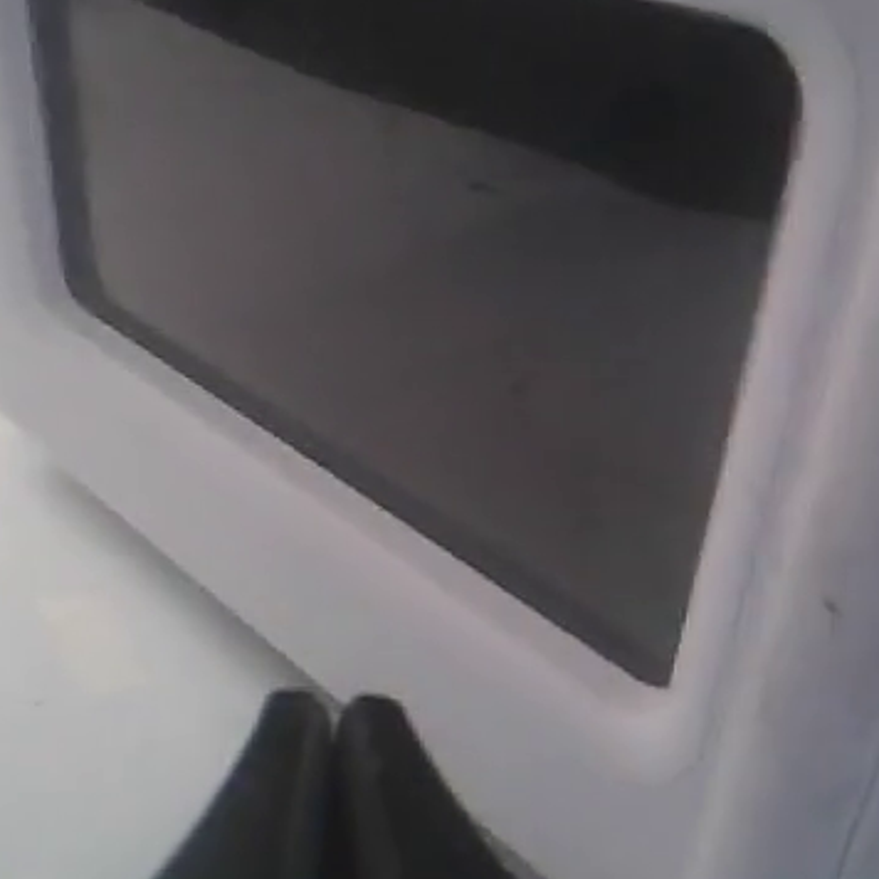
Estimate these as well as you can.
- Fingers up or down in cam image for the microwave at (593, 324): Up
- the microwave at (593, 324) lateral displacement: Right by 4.8 cm
- fingertip plane to the microwave at (593, 324): 10.5 cm
